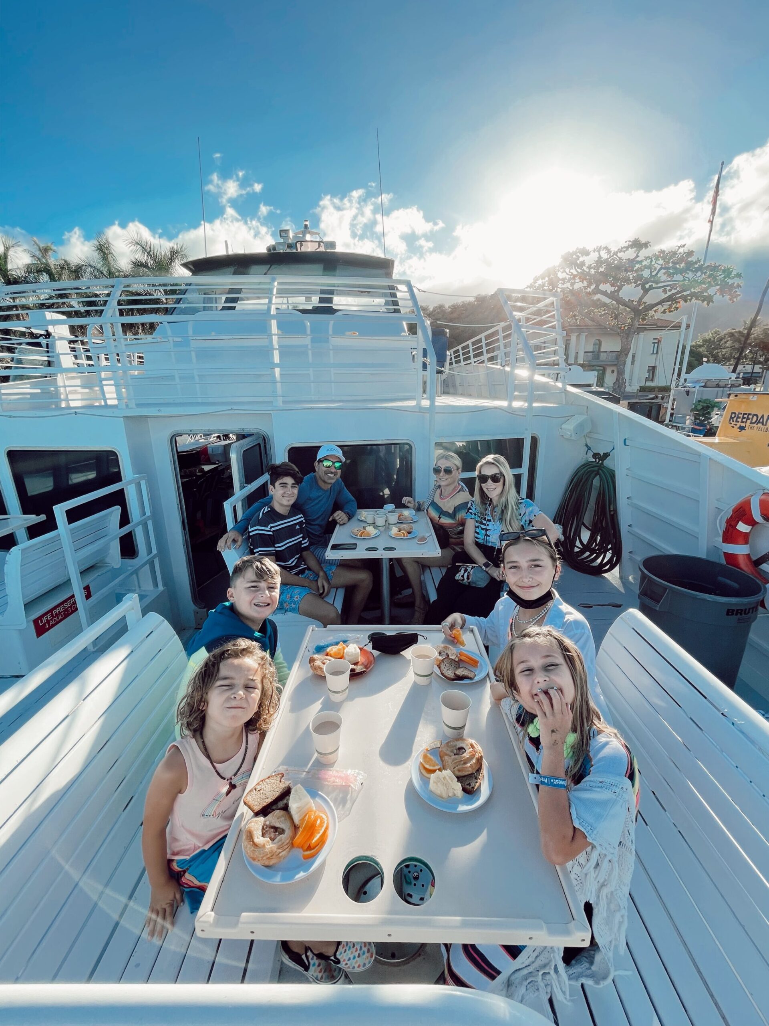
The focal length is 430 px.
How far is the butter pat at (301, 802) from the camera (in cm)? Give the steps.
Edges: (298, 783), (295, 826)
Real size ≈ 13.7 cm
Size in pixels = √((298 - 295)² + (826 - 783)²) = 43 px
Distance from the camera = focal length · real size / size in pixels = 430 · 13.7 / 43 = 137.0 cm
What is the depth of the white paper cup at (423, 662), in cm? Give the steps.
Edges: (423, 645), (423, 684)
Real size ≈ 19.1 cm
Size in pixels = 684 - 645 = 39 px
Distance from the camera = focal length · real size / size in pixels = 430 · 19.1 / 39 = 210.6 cm
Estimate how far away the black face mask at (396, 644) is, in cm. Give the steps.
Edges: (368, 639), (418, 639)
Real size ≈ 27.0 cm
Size in pixels = 418 - 368 = 50 px
Distance from the camera = focal length · real size / size in pixels = 430 · 27.0 / 50 = 232.2 cm
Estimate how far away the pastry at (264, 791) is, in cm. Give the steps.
Edges: (251, 811), (290, 782)
Real size ≈ 16.2 cm
Size in pixels = √((290 - 251)² + (811 - 782)²) = 49 px
Distance from the camera = focal length · real size / size in pixels = 430 · 16.2 / 49 = 142.2 cm
